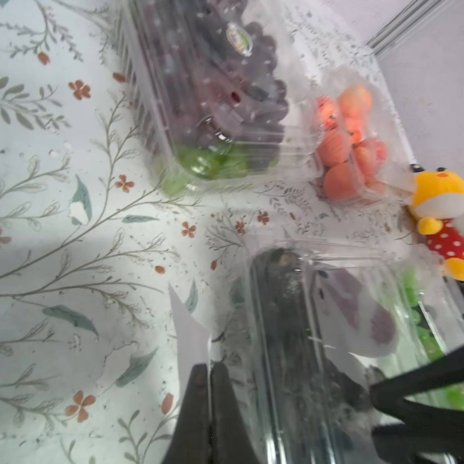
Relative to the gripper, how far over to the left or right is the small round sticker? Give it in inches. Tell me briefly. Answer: Around 0.7 inches right.
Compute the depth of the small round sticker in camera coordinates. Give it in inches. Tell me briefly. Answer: Maybe 7.2 inches.
